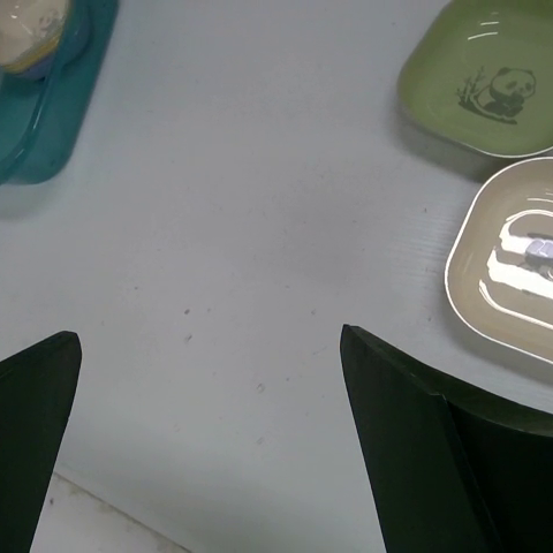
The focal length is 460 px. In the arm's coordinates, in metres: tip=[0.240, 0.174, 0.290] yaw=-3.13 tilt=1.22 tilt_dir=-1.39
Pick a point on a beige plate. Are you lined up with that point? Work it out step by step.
Beige plate: pixel (519, 267)
Spot straight below the gripper: (351, 389)
Error right in the image ≈ 0.135 m
Error up in the image ≈ 0.085 m
Image right, in the arm's axes = (cos(yaw), sin(yaw)) = (cos(-3.13), sin(-3.13)) = (-1.000, -0.012)
Image up, in the arm's axes = (-sin(yaw), cos(yaw)) = (0.012, -1.000)
Move = error right * image right + error up * image up = 0.135 * (-1.000, -0.012) + 0.085 * (0.012, -1.000) = (-0.134, -0.087) m
New position = tip + move = (0.240, 0.174) + (-0.134, -0.087) = (0.106, 0.087) m
Length of the move = sqrt((-0.134)^2 + (-0.087)^2) = 0.160 m
Lined up (within 0.02 m)? 0.160 >= 0.02, so no
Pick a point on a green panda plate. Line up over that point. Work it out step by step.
Green panda plate: pixel (495, 80)
Spot straight below the gripper: (351, 389)
Error right in the image ≈ 0.146 m
Error up in the image ≈ 0.248 m
Image right, in the arm's axes = (cos(yaw), sin(yaw)) = (cos(-3.13), sin(-3.13)) = (-1.000, -0.012)
Image up, in the arm's axes = (-sin(yaw), cos(yaw)) = (0.012, -1.000)
Move = error right * image right + error up * image up = 0.146 * (-1.000, -0.012) + 0.248 * (0.012, -1.000) = (-0.143, -0.250) m
New position = tip + move = (0.240, 0.174) + (-0.143, -0.250) = (0.097, -0.076) m
Length of the move = sqrt((-0.143)^2 + (-0.250)^2) = 0.288 m
Lined up before the move (within 0.02 m)? 0.288 >= 0.02, so no
